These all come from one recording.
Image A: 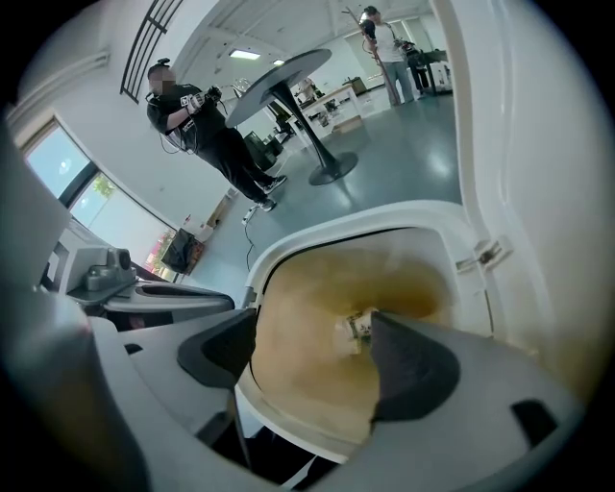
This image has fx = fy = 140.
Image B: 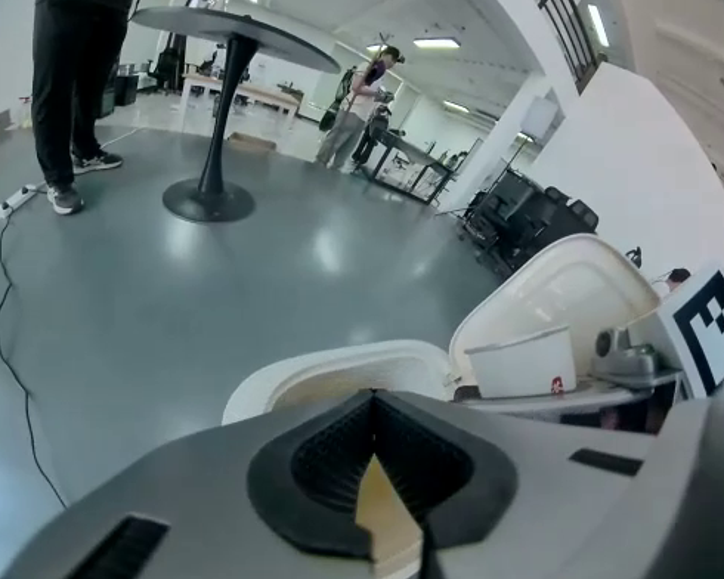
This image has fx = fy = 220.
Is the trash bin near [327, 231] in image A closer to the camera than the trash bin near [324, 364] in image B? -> Yep.
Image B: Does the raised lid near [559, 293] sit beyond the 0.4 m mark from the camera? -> Nope.
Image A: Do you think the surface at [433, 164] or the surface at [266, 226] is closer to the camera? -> The surface at [433, 164].
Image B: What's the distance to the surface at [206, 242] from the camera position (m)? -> 0.73 m.
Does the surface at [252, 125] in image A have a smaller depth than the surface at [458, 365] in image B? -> Nope.
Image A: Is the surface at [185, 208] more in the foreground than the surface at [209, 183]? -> Yep.
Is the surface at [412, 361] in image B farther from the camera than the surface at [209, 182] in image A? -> Nope.
